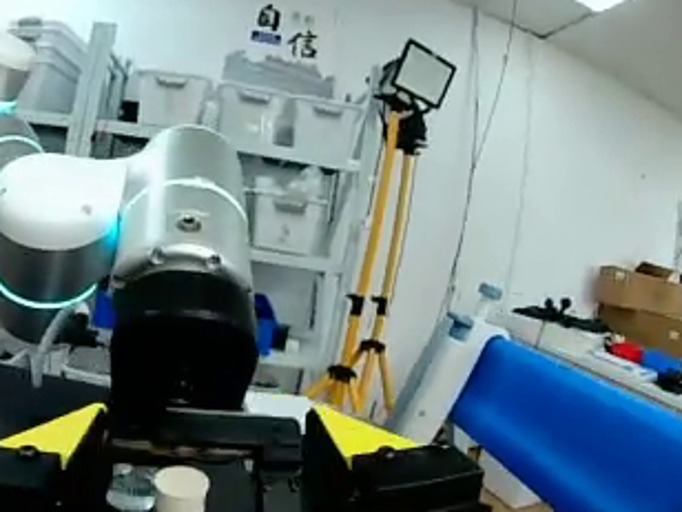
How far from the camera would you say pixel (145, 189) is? It's roughly 31.5 centimetres from the lens.
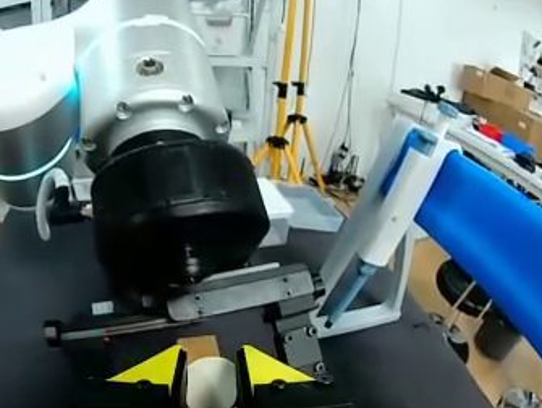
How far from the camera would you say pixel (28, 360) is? It's roughly 29.5 centimetres from the lens.
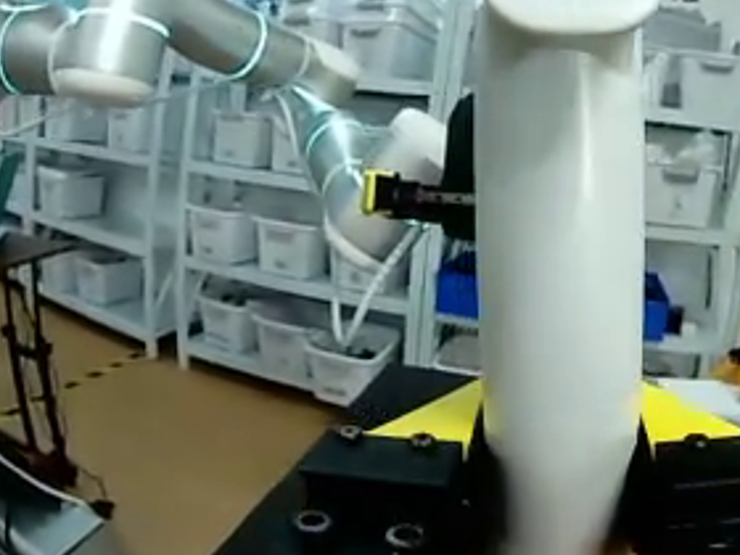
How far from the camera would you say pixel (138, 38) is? It's roughly 56.3 centimetres from the lens.
